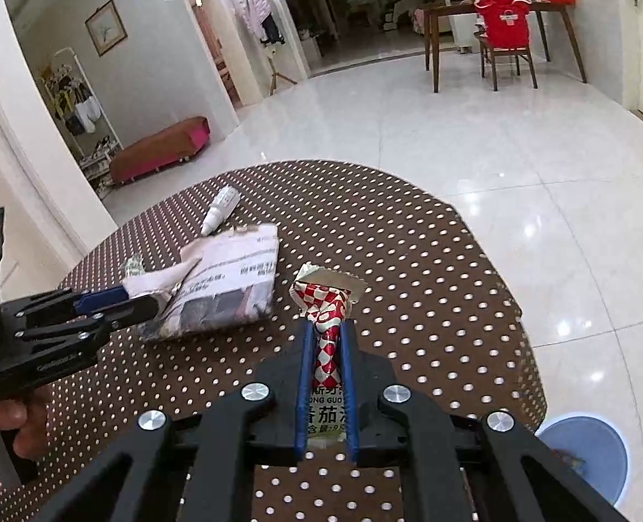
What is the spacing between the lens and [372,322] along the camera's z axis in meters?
0.209

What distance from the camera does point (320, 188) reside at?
1.120 feet

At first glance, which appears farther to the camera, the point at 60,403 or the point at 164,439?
the point at 60,403

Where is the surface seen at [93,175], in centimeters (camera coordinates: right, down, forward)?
(-276.8, -99.9, 331.1)

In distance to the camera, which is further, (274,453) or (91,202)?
(91,202)

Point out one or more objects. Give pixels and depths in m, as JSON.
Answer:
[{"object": "round table", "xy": [433, 258], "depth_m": 0.230}, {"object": "red-and-white checkered wrapper", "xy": [327, 340], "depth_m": 0.123}]

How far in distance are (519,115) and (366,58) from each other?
2934 millimetres

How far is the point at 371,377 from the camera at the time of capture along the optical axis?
0.320 feet

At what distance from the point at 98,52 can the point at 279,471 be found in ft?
13.371

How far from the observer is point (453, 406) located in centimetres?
15.4

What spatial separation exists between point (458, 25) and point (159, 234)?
14.254ft

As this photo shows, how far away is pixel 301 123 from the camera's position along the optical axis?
2.741 meters

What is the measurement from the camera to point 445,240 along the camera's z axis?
23.9 centimetres

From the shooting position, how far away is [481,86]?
233.5 centimetres

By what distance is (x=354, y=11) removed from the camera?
4302 millimetres

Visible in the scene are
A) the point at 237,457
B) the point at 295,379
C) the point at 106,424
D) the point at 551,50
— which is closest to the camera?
the point at 237,457

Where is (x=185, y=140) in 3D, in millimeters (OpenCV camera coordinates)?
(-1295, -1134, 2858)

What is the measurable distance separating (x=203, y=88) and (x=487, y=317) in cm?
344.3
